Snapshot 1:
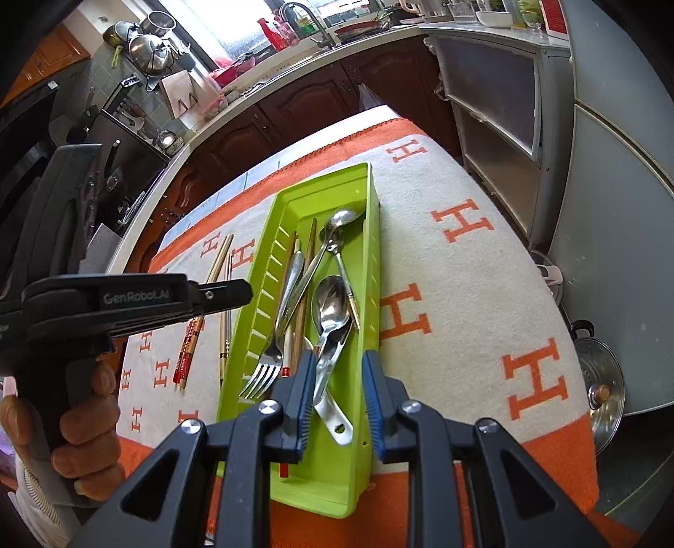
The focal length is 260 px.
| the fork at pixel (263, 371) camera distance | 20.2 centimeters |
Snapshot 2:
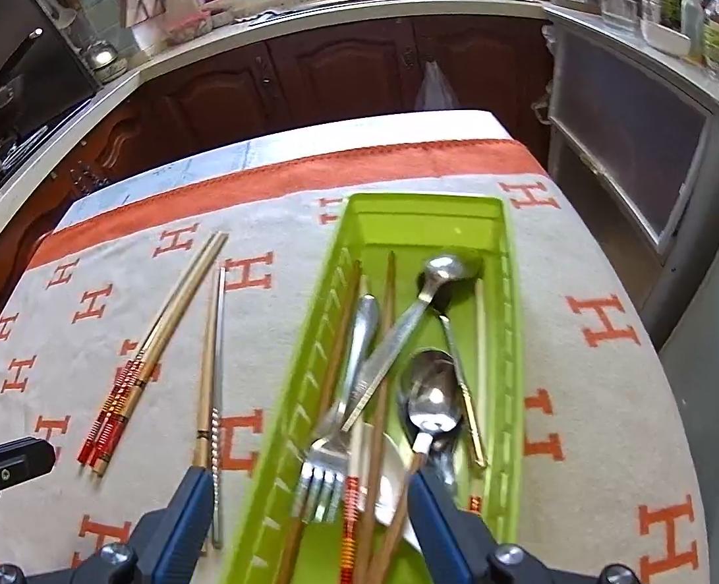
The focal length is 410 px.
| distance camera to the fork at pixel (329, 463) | 18.5 centimeters |
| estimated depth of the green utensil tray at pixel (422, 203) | 29.4 centimeters |
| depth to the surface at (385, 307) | 27.2 centimeters |
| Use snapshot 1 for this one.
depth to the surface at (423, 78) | 73.2 centimeters |
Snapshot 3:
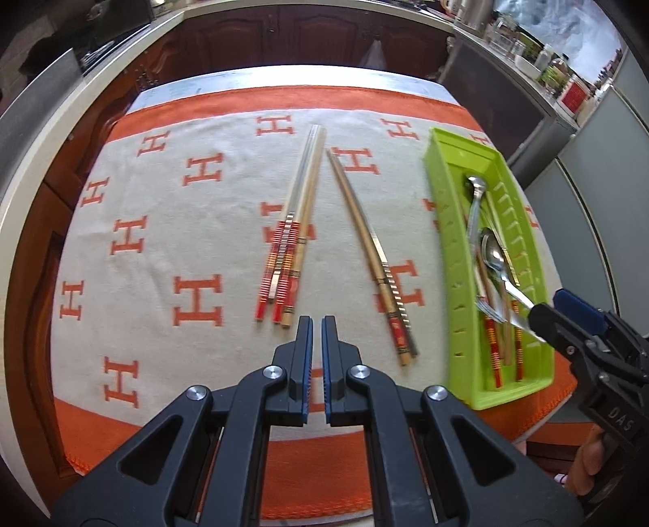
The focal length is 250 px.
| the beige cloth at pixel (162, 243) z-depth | 21.0 centimeters |
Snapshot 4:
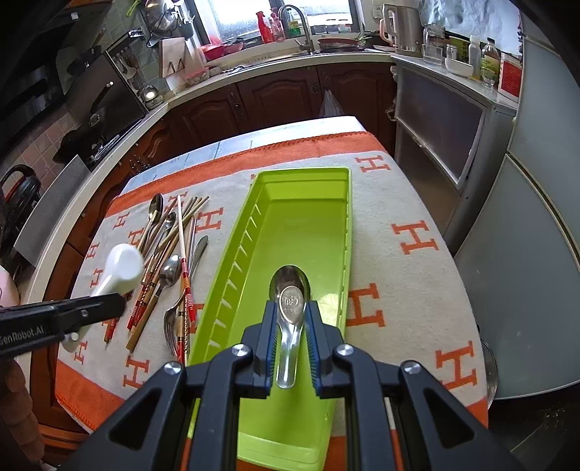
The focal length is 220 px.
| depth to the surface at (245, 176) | 35.8 centimeters |
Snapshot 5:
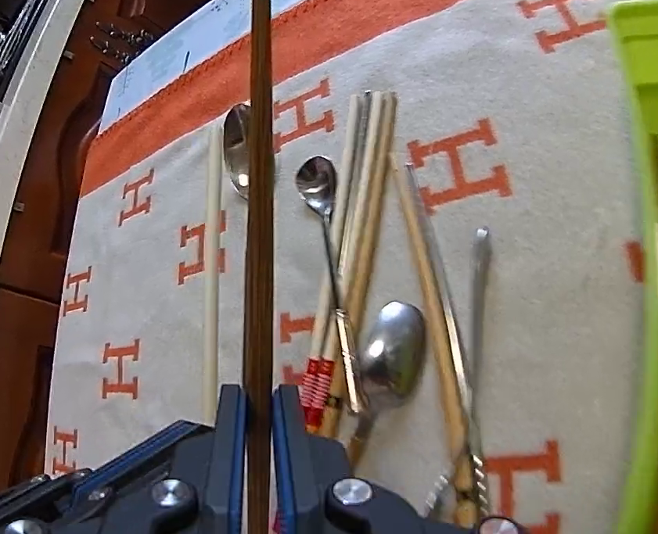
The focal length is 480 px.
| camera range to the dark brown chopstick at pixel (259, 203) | 13.4 centimeters |
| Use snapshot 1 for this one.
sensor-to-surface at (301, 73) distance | 70.5 centimeters |
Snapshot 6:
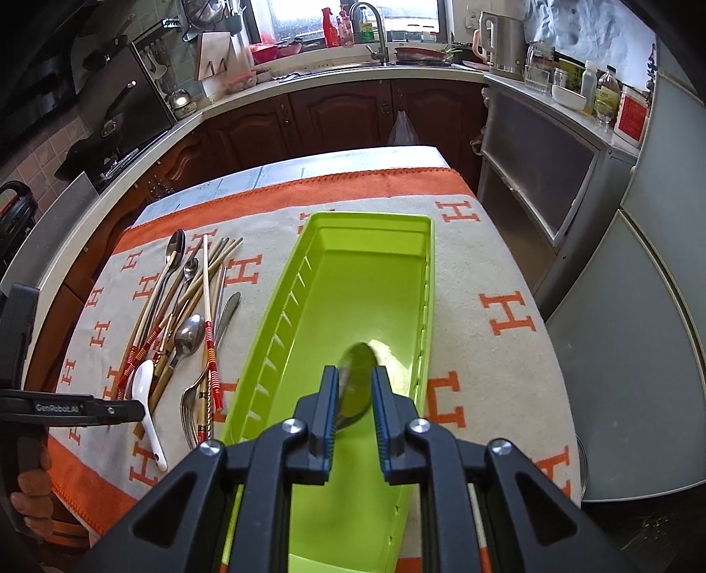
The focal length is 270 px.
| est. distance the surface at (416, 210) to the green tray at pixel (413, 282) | 11.6 centimeters |
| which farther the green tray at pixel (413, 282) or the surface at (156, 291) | the surface at (156, 291) |
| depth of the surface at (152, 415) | 19.6 centimeters |
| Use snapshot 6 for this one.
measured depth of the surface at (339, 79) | 69.2 centimeters |
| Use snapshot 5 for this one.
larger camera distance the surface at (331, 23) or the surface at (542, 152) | the surface at (331, 23) |
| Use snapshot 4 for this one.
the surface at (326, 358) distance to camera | 7.6 centimeters |
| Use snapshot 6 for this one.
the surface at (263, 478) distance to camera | 5.7 centimeters |
